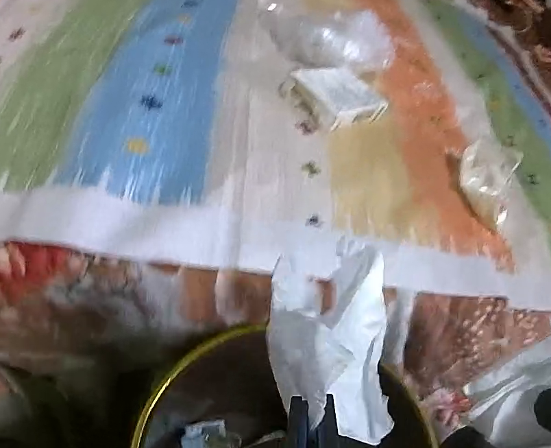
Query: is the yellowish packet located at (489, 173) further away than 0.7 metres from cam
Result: No
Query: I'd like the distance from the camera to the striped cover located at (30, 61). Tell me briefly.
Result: 0.357 metres or so.
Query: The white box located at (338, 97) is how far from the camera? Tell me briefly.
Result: The depth is 0.405 metres.
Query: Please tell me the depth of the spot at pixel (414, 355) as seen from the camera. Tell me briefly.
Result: It's about 0.353 metres away.
